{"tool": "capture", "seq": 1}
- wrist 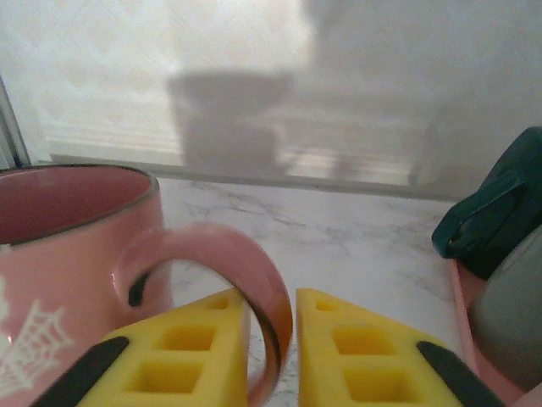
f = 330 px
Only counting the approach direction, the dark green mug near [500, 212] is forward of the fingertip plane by 14 centimetres.
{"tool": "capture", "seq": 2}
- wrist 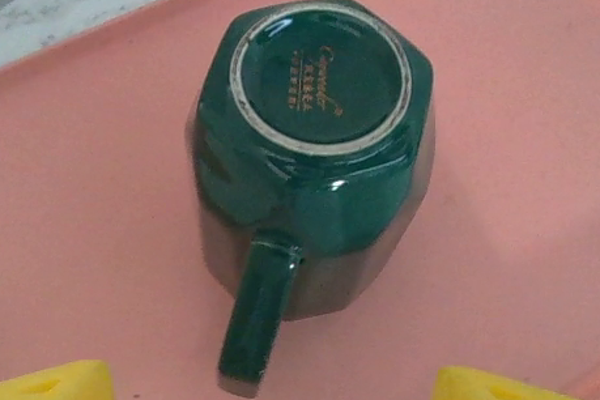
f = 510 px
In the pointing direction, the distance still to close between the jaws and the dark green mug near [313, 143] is 5 centimetres.
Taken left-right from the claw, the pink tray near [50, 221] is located 10 centimetres to the left.
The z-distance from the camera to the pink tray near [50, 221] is 23 centimetres.
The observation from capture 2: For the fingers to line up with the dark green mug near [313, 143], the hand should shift 1 centimetre to the right.
